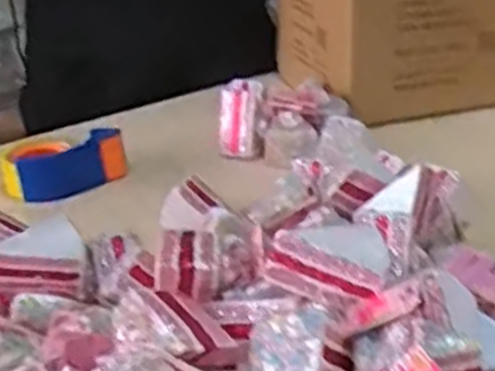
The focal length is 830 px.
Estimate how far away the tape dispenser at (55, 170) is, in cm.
104.1
